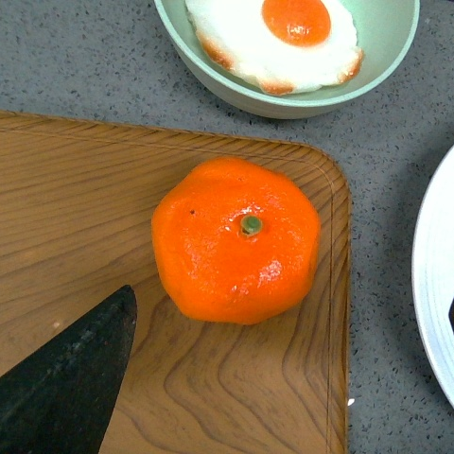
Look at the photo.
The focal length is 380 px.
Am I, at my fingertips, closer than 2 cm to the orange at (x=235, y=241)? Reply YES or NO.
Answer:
NO
